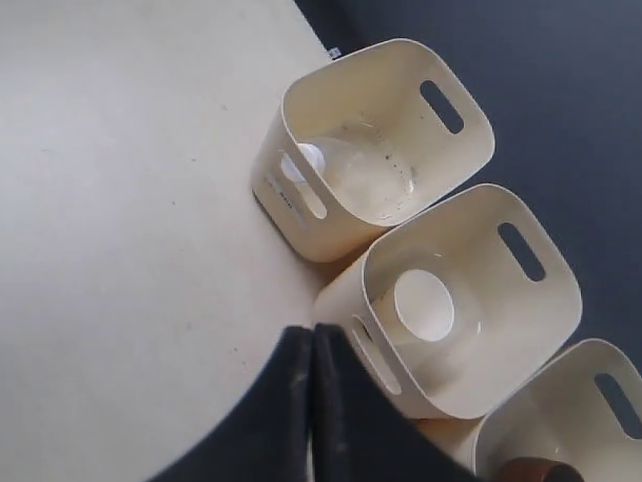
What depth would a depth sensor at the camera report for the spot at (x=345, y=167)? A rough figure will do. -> It's 68 centimetres away.
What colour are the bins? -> Cream or off-white
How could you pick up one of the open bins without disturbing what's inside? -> Grip it by a slotted handle or the rim and keep it upright as you lift.
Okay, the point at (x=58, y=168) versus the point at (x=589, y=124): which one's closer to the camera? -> The point at (x=58, y=168).
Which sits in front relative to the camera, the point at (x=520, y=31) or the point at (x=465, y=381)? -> The nearer one is the point at (x=465, y=381).
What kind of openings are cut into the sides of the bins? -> Elongated slots with rounded ends
